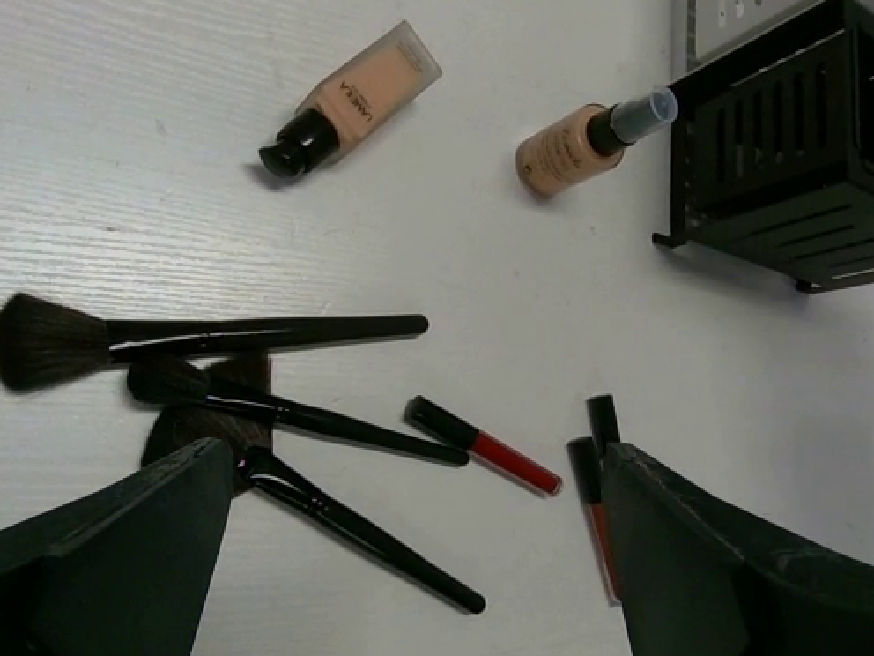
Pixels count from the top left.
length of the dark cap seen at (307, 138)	3.5 cm.
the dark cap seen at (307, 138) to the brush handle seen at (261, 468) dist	14.8 cm.
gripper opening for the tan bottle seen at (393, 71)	3.0 cm.
